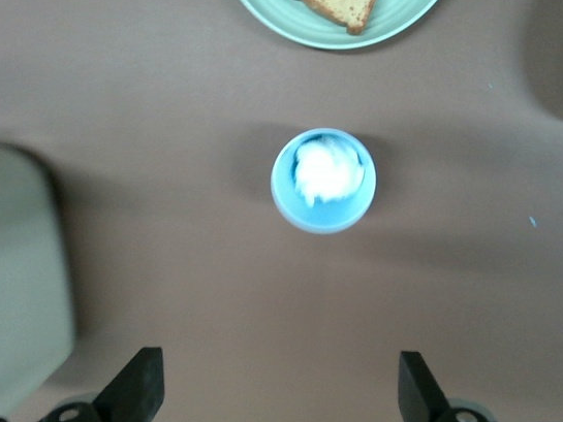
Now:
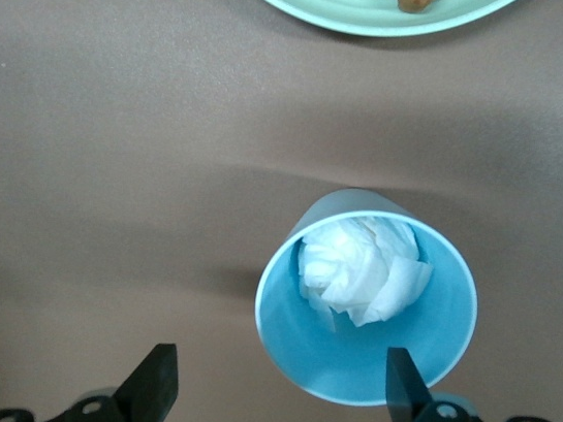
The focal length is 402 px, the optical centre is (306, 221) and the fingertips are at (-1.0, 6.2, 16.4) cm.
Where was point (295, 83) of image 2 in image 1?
[293, 74]
